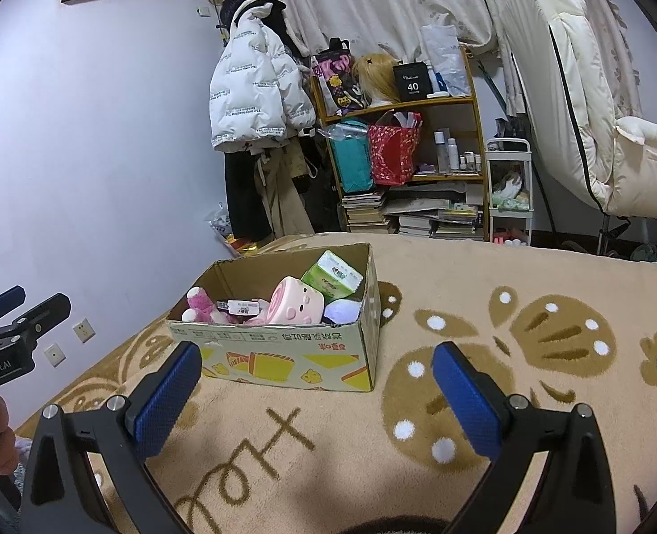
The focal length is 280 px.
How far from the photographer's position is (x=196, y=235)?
4.269ft

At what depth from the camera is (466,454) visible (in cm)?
18.7

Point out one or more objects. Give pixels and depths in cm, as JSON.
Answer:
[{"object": "cardboard box", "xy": [291, 356], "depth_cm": 26.8}]

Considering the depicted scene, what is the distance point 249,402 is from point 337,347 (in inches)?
5.80

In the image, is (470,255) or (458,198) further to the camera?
(458,198)

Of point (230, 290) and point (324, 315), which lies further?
point (230, 290)

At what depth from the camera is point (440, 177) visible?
40.39 inches

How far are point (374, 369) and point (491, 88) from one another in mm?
1317

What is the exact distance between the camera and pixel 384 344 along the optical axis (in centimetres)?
33.7

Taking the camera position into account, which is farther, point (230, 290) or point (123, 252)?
point (123, 252)

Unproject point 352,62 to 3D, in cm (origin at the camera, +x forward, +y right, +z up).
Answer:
(99.4, 11.9, 92.4)

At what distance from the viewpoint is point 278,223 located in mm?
1343

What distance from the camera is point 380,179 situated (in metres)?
1.105

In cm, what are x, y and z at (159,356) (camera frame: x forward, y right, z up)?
(39.6, -29.2, -15.7)

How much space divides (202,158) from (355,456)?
145.7 cm

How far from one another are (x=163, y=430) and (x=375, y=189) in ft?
4.135

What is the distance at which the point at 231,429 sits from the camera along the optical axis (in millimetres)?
265

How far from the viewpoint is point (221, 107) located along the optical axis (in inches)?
34.53
